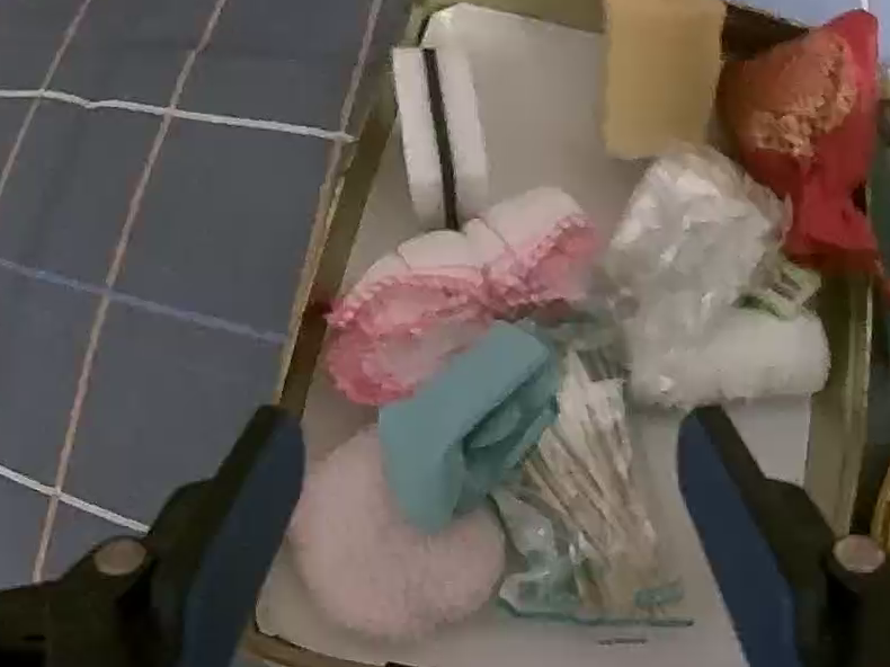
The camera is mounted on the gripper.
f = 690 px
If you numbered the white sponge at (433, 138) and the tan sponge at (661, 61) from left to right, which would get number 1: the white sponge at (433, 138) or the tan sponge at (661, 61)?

the white sponge

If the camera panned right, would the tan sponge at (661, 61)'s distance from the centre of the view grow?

no

